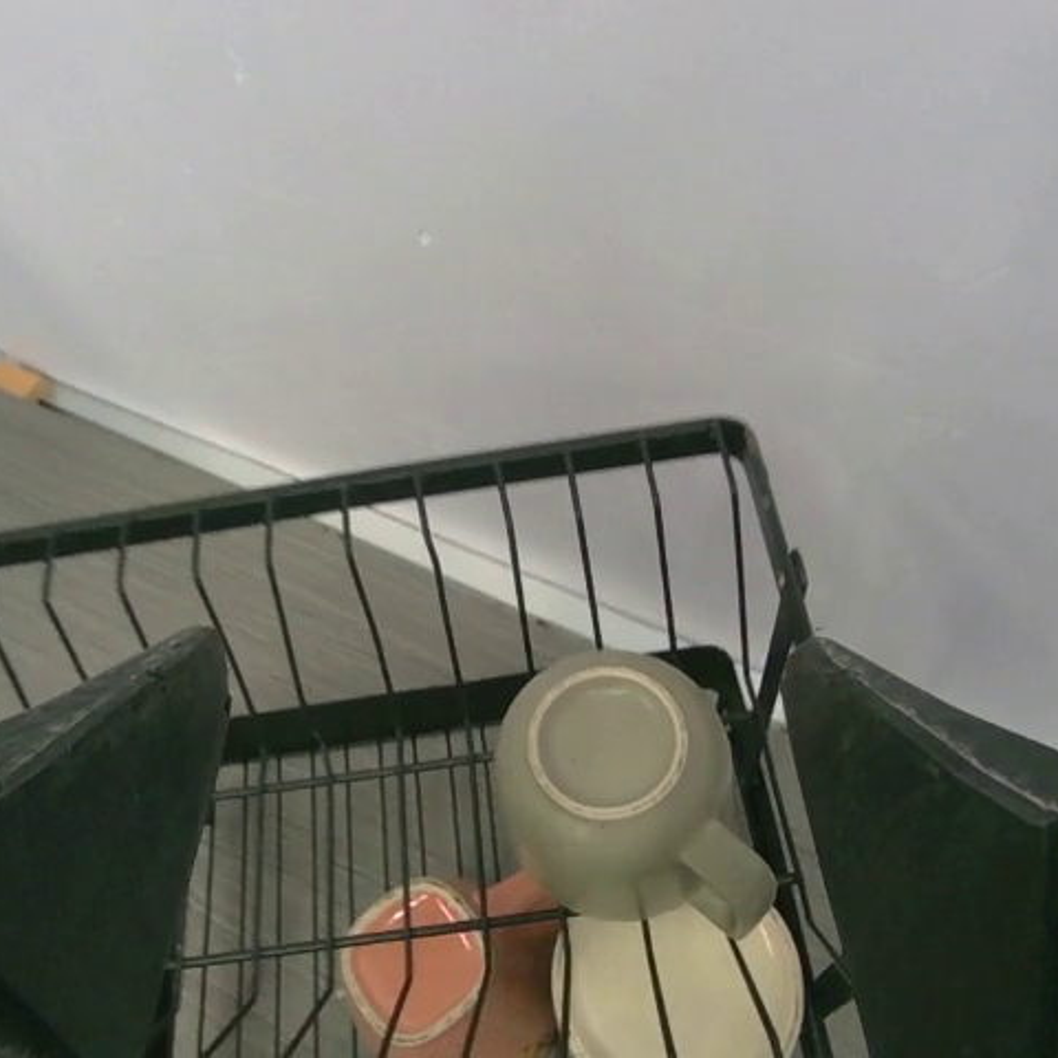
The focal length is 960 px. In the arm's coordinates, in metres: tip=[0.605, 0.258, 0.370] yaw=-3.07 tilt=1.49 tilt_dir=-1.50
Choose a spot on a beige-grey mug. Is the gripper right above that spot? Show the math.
Beige-grey mug: at (613, 772)
Spot straight below the gripper: (552, 866)
Error right in the picture: about 0.016 m
Error up in the picture: about 0.017 m
Picture right, in the arm's axes = (cos(yaw), sin(yaw)) = (cos(-3.07), sin(-3.07)) = (-0.997, -0.072)
Picture up, in the arm's axes = (-sin(yaw), cos(yaw)) = (0.072, -0.997)
Move = error right * picture right + error up * picture up = 0.016 * (-0.997, -0.072) + 0.017 * (0.072, -0.997) = (-0.015, -0.018) m
New position = tip + move = (0.605, 0.258) + (-0.015, -0.018) = (0.590, 0.240) m
Length of the move = sqrt((-0.015)^2 + (-0.018)^2) = 0.023 m
Lined up (within 0.02 m)? 0.023 >= 0.02, so no
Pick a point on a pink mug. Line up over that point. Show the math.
Pink mug: at (446, 970)
Spot straight below the gripper: (552, 866)
Error right in the picture: about -0.044 m
Error up in the picture: about -0.003 m
Picture right, in the arm's axes = (cos(yaw), sin(yaw)) = (cos(-3.07), sin(-3.07)) = (-0.997, -0.072)
Picture up, in the arm's axes = (-sin(yaw), cos(yaw)) = (0.072, -0.997)
Move = error right * picture right + error up * picture up = -0.044 * (-0.997, -0.072) + (-0.003) * (0.072, -0.997) = (0.044, 0.006) m
New position = tip + move = (0.605, 0.258) + (0.044, 0.006) = (0.649, 0.264) m
Length of the move = sqrt(0.044^2 + 0.006^2) = 0.044 m
Lined up before moving (within 0.02 m)? 0.044 >= 0.02, so no
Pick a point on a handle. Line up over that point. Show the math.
Handle: at (737, 882)
Spot straight below the gripper: (552, 866)
Error right in the picture: about 0.045 m
Error up in the picture: about -0.006 m
Picture right, in the arm's axes = (cos(yaw), sin(yaw)) = (cos(-3.07), sin(-3.07)) = (-0.997, -0.072)
Picture up, in the arm's axes = (-sin(yaw), cos(yaw)) = (0.072, -0.997)
Move = error right * picture right + error up * picture up = 0.045 * (-0.997, -0.072) + (-0.006) * (0.072, -0.997) = (-0.045, 0.003) m
New position = tip + move = (0.605, 0.258) + (-0.045, 0.003) = (0.560, 0.261) m
Length of the move = sqrt((-0.045)^2 + 0.003^2) = 0.045 m
Lined up before moving (within 0.02 m)? 0.045 >= 0.02, so no
